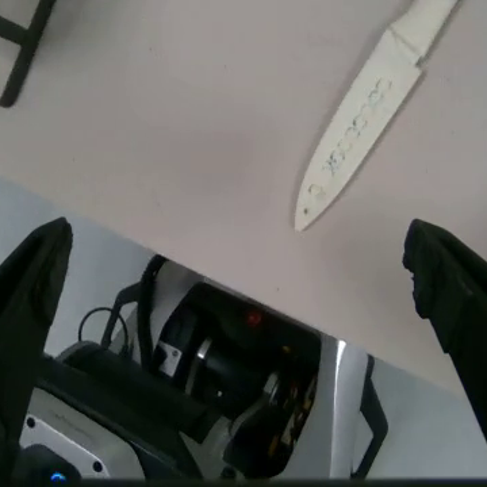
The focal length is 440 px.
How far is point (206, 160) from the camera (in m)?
0.266
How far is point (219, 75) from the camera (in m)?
0.258
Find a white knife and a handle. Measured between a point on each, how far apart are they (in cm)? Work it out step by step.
White knife: at (388, 76), depth ~ 22.6 cm
Handle: at (418, 26), depth ~ 22.1 cm
Gap across the image ~ 2.7 cm
Depth gap = 22.6 - 22.1 = 0.5 cm
Total distance = sqrt(gap across the image**2 + depth gap**2) = sqrt(2.7**2 + 0.5**2) = 2.7 cm
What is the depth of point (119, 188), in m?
0.288
